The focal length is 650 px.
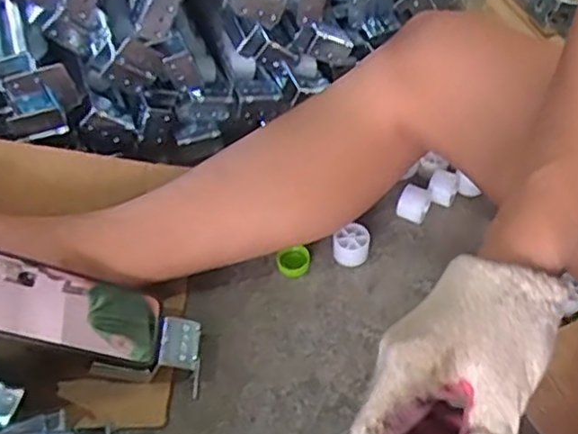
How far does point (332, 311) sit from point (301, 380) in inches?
2.90

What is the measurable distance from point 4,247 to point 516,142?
16.72 inches

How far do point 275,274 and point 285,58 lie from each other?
214mm

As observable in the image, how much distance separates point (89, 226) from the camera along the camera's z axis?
591mm

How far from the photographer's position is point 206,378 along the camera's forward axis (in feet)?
1.847

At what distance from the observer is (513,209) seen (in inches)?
13.98

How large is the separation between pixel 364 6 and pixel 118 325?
1.338ft

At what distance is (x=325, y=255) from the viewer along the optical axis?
0.639m

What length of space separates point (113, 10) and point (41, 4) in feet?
0.211

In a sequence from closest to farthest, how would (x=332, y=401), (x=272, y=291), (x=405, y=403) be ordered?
(x=405, y=403)
(x=332, y=401)
(x=272, y=291)

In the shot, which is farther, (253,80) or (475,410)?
(253,80)

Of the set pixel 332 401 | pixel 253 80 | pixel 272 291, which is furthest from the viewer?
pixel 253 80

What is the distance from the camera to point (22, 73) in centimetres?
62.4

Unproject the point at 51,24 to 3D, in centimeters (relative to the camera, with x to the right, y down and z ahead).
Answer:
(-21.3, -17.4, 65.0)

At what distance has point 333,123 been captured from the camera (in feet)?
1.846

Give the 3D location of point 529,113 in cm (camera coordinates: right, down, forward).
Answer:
(20.7, -8.9, 54.7)

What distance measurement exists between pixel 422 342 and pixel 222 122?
437 millimetres

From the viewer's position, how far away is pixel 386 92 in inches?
22.30

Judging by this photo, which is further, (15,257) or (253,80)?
(253,80)

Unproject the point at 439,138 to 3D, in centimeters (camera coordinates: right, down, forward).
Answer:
(13.1, -6.8, 56.1)

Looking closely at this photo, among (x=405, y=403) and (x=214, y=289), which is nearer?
(x=405, y=403)

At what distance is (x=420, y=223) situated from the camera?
25.92 inches

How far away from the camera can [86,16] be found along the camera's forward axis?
0.649 metres
